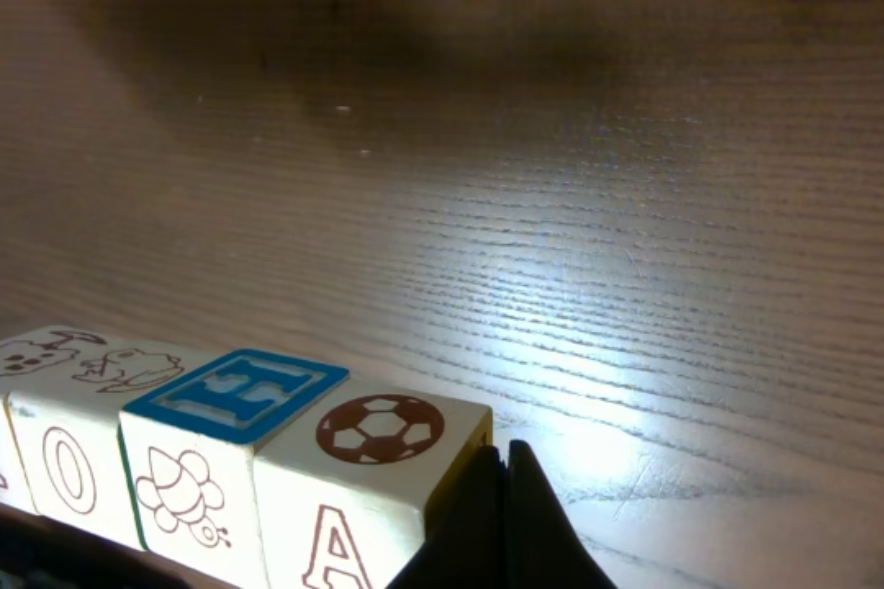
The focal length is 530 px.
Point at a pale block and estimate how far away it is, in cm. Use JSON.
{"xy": [64, 403], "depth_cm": 10.6}
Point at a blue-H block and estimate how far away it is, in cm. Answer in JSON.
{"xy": [233, 400], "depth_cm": 10.4}
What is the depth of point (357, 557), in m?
0.084
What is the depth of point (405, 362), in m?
0.236
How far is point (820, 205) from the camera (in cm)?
16.4
